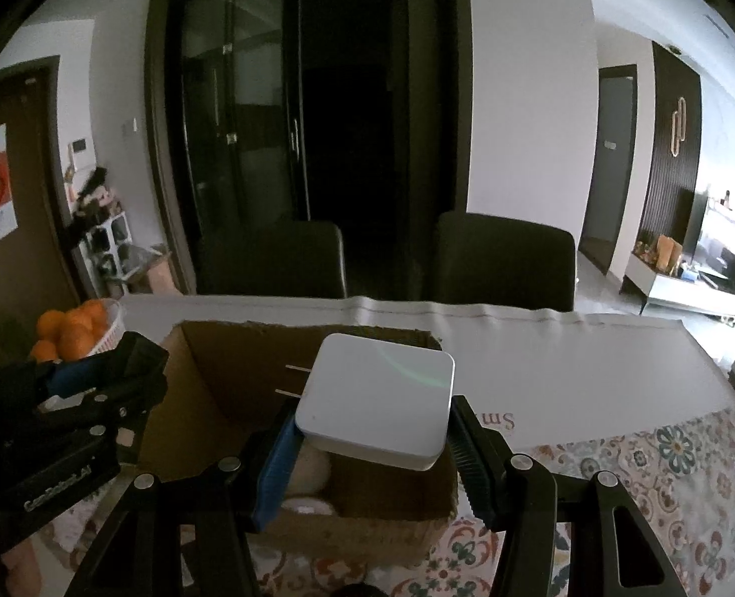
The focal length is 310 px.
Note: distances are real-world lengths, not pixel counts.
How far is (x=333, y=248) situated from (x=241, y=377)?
37.6 cm

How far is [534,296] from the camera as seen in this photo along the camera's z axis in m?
0.654

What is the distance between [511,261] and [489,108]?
2.554ft

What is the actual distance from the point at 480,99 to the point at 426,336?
1.194 meters

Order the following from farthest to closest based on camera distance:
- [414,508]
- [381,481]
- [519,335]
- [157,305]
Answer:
[157,305] > [519,335] > [381,481] > [414,508]

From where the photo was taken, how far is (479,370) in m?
0.399

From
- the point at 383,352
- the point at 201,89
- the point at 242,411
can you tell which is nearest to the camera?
the point at 383,352

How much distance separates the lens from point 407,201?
4.854ft

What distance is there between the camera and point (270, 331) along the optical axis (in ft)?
0.799

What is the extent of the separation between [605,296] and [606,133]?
6.011 ft

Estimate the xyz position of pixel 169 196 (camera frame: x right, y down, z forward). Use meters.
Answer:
(-1.076, -0.577, 1.372)

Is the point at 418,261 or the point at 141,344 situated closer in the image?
the point at 141,344

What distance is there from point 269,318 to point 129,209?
63.67 inches

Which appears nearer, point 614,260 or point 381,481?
point 381,481

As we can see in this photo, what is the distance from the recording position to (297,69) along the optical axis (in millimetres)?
1078

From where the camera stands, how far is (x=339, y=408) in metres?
0.102

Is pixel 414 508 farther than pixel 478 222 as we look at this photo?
No

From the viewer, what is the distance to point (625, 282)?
6.546 ft

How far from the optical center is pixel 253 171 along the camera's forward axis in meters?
1.371

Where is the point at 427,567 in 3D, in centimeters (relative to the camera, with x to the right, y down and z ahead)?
(5.1, 23.0, 18.7)

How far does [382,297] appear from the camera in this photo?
1.759 metres

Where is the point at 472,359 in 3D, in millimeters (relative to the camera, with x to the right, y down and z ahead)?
(151, 86, 421)

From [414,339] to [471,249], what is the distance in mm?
512
